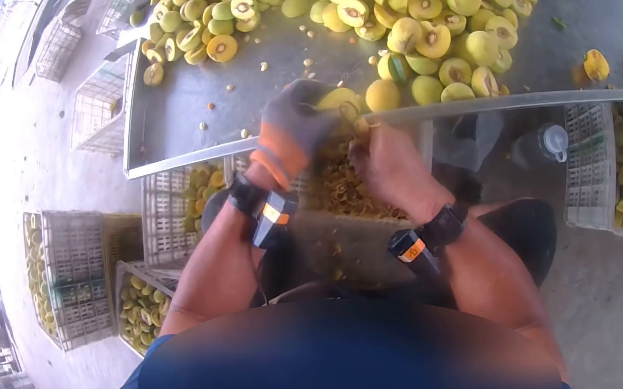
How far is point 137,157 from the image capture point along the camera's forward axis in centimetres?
63.7

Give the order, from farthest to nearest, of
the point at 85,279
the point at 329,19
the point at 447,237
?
the point at 85,279, the point at 329,19, the point at 447,237

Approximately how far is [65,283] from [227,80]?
836mm

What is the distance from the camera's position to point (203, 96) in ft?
1.926

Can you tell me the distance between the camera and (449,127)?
78.6 centimetres

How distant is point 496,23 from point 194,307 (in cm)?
63.8

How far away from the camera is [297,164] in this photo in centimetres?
33.7

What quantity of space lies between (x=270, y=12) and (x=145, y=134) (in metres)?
0.428

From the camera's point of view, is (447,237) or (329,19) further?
(329,19)

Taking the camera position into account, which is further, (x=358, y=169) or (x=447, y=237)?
(x=358, y=169)

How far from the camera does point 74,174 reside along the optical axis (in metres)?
1.336

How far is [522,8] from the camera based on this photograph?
36.7 centimetres

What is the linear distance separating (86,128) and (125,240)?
650 mm

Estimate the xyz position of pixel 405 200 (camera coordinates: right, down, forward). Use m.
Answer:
(0.109, 0.007, 0.326)

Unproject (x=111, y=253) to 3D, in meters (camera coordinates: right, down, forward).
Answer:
(-0.735, 0.225, 0.867)

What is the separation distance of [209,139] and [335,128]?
1.069 ft

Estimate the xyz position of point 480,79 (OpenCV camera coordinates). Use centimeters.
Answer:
(28.1, -18.9, 39.5)

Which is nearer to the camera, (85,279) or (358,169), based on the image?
(358,169)

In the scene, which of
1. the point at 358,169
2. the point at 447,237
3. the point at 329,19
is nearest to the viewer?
the point at 447,237

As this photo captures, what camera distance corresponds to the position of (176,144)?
0.608 m

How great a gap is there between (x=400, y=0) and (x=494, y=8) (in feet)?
0.711

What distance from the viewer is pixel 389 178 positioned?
0.335 metres

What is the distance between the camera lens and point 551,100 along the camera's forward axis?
1.156ft
